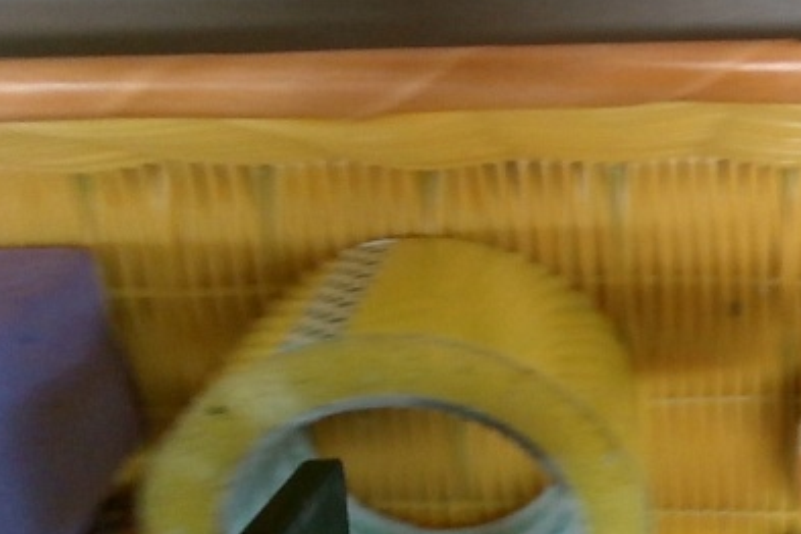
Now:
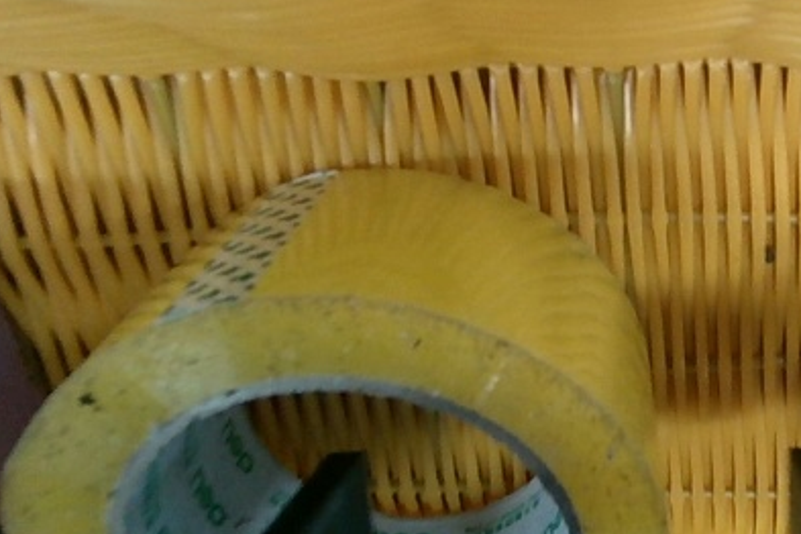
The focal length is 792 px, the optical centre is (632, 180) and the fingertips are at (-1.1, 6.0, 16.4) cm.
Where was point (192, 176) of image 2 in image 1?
[280, 241]
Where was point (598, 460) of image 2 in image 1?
[598, 464]
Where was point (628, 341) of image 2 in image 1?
[622, 376]
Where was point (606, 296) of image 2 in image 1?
[605, 340]
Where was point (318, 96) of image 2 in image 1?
[383, 181]
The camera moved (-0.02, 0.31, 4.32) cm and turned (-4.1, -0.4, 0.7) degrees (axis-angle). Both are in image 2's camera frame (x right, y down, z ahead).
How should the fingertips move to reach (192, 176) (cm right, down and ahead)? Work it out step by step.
In image 1: (280, 241)
Lens distortion: small
Corrected for the turn = (280, 241) rotated by (4.1, 0.4, -0.7) degrees = (288, 188)
Parallax in x = 288 - 192 = 96 px
Pixels from centre = 288 - 632 = -344 px
Depth = (focal length * move right - pixels from centre * move ahead) / parallax = (792 * (-0.02) - (-344) * 4.32) / 96 = (-15.84 - (-1486.08)) / 96 = 1470.24 / 96 = 15.3 cm
Right of the camera = (x - centre x) * depth / focal length = (192 - 632) * 15.3 / 792 = -8.5 cm
Down from the camera = (y - centre y) * depth / focal length = (176 - 180) * 15.3 / 792 = -0.1 cm
From the fingertips = (right, down, depth) - fingertips = (-8.5, -0.1, 15.3) - (-1.1, 6.0, 16.4) = (-7.4, -6.1, -1.1) cm
Between the fingers? no
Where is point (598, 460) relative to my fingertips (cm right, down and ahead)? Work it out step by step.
In image 1: (598, 464)
Lens distortion: small
Corrected for the turn = (598, 464) rotated by (4.1, 0.4, -0.7) degrees = (607, 402)
Parallax in y = 402 - 460 = -58 px
Pixels from centre = 402 - 180 = 222 px
Depth = (focal length * move down - pixels from centre * move ahead) / parallax = (792 * 0.31 - 222 * 4.32) / (-58) = (245.52 - 959.04) / (-58) = -713.52 / (-58) = 12.3 cm
Right of the camera = (x - centre x) * depth / focal length = (598 - 632) * 12.3 / 792 = -0.5 cm
Down from the camera = (y - centre y) * depth / focal length = (460 - 180) * 12.3 / 792 = 4.3 cm
From the fingertips = (right, down, depth) - fingertips = (-0.5, 4.3, 12.3) - (-1.1, 6.0, 16.4) = (0.6, -1.7, -4.1) cm
Between the fingers? no
